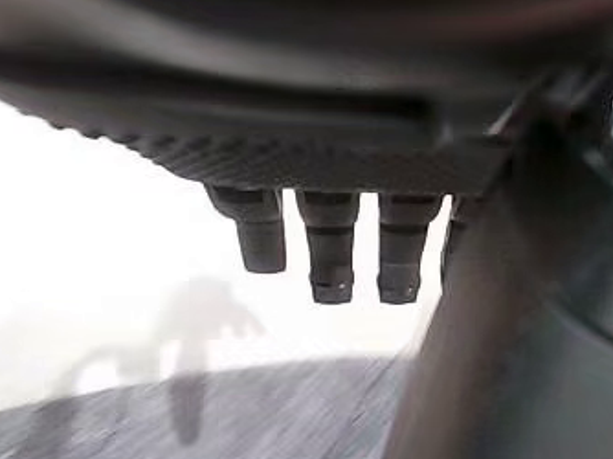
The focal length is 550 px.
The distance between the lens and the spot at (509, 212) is 6.7 cm.
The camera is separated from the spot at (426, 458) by 7.3 cm.
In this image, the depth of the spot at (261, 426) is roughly 62.7 cm.
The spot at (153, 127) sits 7.1 cm from the camera.
